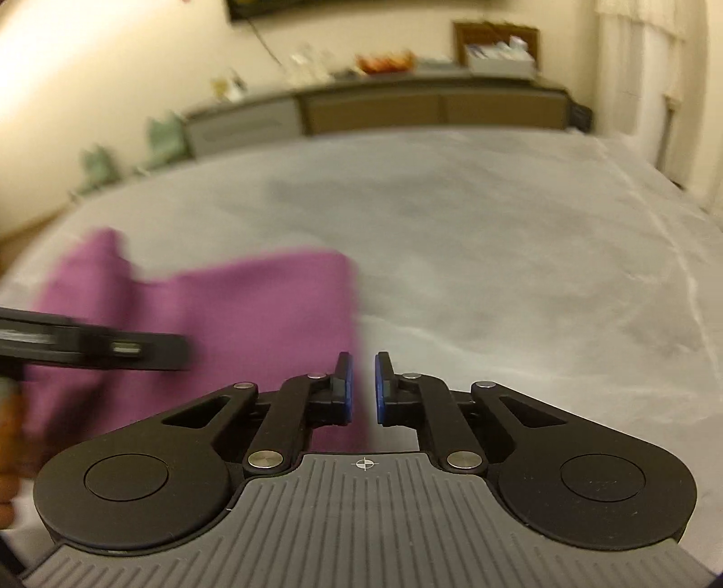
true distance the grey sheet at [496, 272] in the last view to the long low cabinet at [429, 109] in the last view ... 120 cm
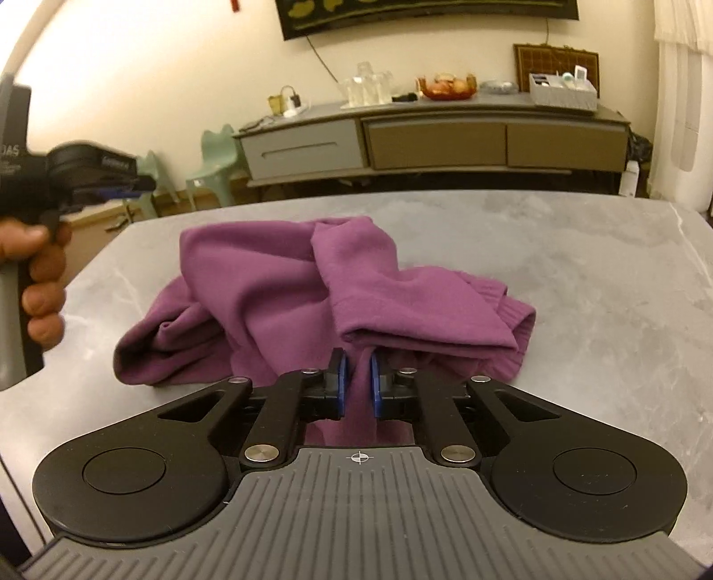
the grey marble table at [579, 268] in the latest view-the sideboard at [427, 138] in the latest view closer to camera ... the grey marble table
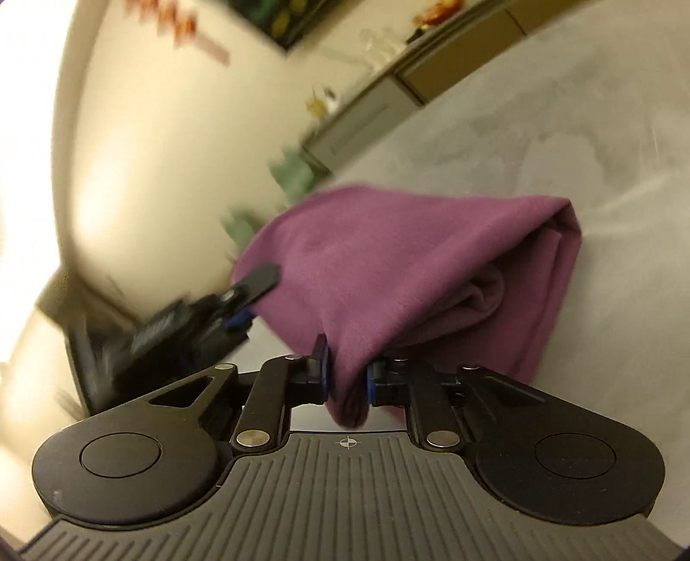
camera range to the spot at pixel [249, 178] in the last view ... 212 cm
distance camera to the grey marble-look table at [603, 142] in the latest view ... 18 cm
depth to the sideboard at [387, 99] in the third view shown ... 128 cm
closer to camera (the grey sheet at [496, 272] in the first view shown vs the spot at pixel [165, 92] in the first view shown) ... the grey sheet at [496, 272] in the first view shown
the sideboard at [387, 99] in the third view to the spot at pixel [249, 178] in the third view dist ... 122 cm
